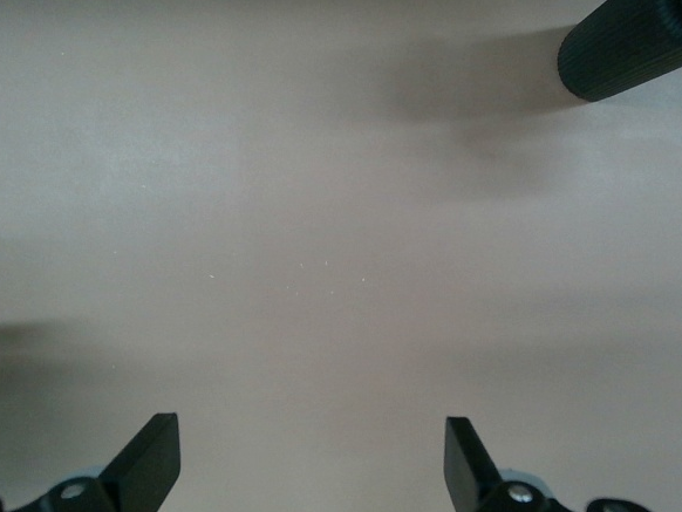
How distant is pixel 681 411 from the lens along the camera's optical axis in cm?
60.0

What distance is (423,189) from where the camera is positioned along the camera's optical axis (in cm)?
57.6

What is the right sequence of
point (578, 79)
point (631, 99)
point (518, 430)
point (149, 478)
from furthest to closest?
point (518, 430)
point (631, 99)
point (578, 79)
point (149, 478)

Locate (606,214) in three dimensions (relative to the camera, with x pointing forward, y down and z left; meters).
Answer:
(0.572, -0.052, -0.339)

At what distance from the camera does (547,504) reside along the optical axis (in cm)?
9.8

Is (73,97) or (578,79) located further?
(73,97)

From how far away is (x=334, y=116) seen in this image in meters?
0.57

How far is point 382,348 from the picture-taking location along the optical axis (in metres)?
0.60

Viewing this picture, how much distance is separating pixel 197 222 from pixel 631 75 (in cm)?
51.8

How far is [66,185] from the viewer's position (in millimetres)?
590

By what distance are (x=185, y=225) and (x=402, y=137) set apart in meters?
0.30

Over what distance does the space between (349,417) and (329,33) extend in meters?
0.50

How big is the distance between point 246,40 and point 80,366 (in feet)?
1.59

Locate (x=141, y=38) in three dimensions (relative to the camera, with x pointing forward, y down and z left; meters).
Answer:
(0.565, -0.270, 0.248)

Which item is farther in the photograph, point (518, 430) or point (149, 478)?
point (518, 430)

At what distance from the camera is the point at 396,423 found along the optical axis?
0.61 metres

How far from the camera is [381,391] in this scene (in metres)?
0.61

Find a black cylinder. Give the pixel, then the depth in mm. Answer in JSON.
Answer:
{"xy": [636, 38], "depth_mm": 409}
